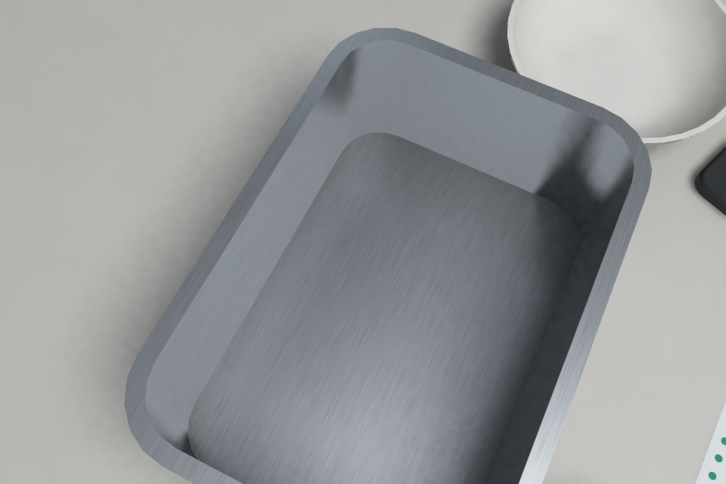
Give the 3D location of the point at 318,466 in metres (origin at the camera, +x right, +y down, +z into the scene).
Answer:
(-0.020, 0.100, 0.316)

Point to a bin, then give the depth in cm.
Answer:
[397, 280], 35.3 cm

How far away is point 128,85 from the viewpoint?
40.1 cm

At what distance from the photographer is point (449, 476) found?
1.037 ft

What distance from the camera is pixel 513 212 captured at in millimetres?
371

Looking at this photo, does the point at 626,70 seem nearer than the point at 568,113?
No

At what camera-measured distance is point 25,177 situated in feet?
1.232

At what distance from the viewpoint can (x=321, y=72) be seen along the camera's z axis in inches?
12.27

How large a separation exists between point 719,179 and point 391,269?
18.1 centimetres

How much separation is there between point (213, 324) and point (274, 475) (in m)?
0.074

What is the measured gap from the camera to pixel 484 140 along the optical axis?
35.5 centimetres

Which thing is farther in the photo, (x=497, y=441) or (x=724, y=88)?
(x=724, y=88)

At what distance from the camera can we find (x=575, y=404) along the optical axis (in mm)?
334

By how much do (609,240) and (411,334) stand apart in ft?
0.344

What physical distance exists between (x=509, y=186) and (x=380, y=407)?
5.34 inches

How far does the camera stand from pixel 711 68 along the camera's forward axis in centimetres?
39.4

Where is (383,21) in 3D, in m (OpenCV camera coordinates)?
(0.012, -0.131, 0.424)
